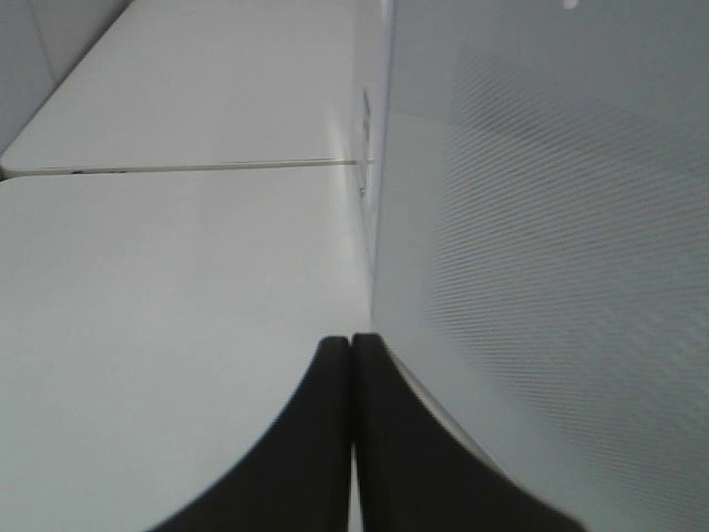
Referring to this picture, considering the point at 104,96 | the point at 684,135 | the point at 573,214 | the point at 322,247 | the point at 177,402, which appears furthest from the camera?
the point at 104,96

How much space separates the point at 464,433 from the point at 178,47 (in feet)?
2.323

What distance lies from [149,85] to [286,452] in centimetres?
70.9

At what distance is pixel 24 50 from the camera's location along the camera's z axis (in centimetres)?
58.8

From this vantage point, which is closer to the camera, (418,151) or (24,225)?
(418,151)

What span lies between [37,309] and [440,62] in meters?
0.336

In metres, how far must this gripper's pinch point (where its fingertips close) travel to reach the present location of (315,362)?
0.022

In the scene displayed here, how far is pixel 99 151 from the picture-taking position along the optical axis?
57.2cm

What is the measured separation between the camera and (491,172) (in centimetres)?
21.9

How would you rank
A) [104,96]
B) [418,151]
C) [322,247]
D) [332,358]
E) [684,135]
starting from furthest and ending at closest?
[104,96], [322,247], [418,151], [684,135], [332,358]

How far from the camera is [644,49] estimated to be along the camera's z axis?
0.153 meters

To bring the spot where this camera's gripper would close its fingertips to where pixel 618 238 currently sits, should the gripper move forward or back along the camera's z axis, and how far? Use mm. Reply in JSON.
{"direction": "forward", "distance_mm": 59}

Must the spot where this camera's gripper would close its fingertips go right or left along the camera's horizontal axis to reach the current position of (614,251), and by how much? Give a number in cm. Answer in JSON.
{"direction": "right", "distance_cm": 8.7}

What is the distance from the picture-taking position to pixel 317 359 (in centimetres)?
10.3

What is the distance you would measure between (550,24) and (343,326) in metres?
0.254

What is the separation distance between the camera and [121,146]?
0.578 meters

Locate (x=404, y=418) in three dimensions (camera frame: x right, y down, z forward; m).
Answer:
(0.008, 0.027, 0.084)

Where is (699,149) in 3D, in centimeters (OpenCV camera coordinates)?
(9.4, -2.5, 15.0)

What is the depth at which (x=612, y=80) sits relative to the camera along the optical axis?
6.47 inches

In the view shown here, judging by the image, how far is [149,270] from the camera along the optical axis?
1.407 feet

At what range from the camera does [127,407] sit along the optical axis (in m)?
0.332

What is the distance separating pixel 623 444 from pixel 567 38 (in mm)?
149

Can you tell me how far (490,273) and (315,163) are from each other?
1.137 ft

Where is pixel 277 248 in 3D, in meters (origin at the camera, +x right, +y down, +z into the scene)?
(-0.062, 0.006, 0.451)

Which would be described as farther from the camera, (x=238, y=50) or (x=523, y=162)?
(x=238, y=50)

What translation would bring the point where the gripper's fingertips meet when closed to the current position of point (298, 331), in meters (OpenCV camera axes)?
(-0.037, 0.031, 0.259)
